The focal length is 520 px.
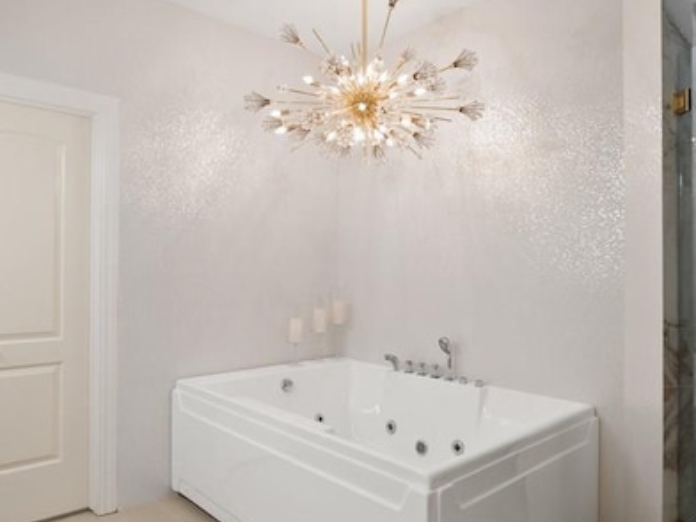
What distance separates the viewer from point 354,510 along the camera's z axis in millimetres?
1804

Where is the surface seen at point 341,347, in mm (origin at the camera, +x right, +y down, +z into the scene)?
(-40, 615, 3708)

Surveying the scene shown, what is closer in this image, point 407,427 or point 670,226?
point 670,226

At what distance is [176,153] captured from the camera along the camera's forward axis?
297 centimetres

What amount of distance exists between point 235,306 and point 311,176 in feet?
3.38

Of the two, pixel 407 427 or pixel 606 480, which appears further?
pixel 407 427

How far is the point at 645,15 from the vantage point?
2.20 meters

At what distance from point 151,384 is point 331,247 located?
4.83ft

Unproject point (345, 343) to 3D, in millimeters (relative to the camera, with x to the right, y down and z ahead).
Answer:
(-14, 586, 3684)

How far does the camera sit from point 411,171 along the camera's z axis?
3.23 meters

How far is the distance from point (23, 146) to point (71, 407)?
1.30m

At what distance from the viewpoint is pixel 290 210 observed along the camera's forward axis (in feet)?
11.3

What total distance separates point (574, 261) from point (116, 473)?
2.55 m

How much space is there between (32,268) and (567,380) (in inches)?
103

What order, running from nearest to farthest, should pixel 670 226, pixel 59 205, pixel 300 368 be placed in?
pixel 670 226 → pixel 59 205 → pixel 300 368

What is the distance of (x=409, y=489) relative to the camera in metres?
1.64

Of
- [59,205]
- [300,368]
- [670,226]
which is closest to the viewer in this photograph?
[670,226]

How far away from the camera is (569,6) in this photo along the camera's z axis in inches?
98.7

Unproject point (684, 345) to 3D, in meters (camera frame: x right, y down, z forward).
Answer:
(1.43, 0.36, 2.15)

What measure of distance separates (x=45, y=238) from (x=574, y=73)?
2.68 meters

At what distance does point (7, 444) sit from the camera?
8.23ft

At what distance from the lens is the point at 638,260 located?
2.20 meters

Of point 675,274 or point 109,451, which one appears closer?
point 675,274
